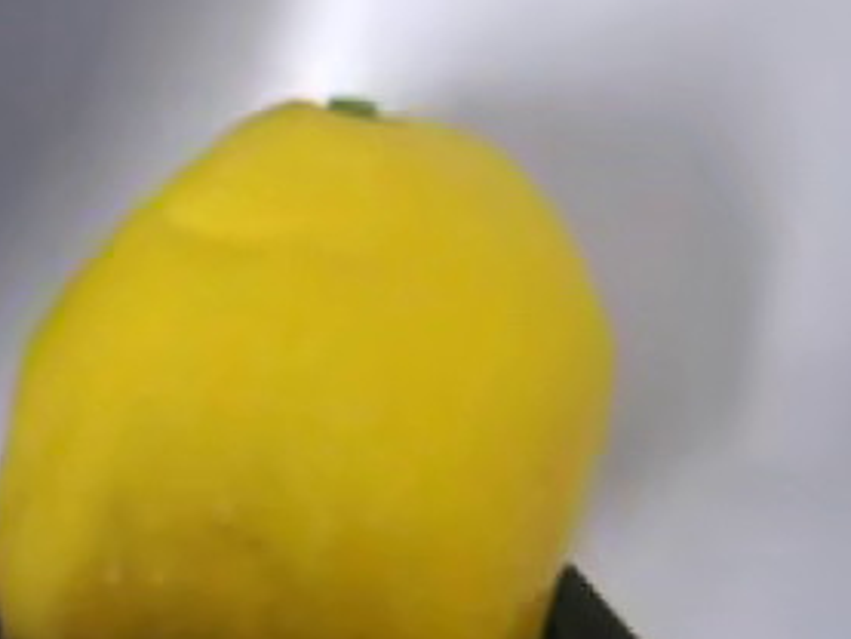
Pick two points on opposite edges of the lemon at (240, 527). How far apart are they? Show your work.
True span ~ 4.1 cm
Opposite edges: (2, 463), (545, 610)
Span in the image = sqrt((545 - 2)**2 + (610 - 463)**2) = 563 px
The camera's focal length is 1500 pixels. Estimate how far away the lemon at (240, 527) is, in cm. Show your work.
Depth = focal length * true span / span in the image = 1500 * 4.1 / 563 = 10.9 cm
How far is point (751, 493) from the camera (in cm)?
15.5
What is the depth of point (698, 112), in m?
0.149
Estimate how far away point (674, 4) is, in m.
0.147
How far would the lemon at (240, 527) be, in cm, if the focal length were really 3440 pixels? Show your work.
Depth = focal length * true span / span in the image = 3440 * 4.1 / 563 = 25.1 cm
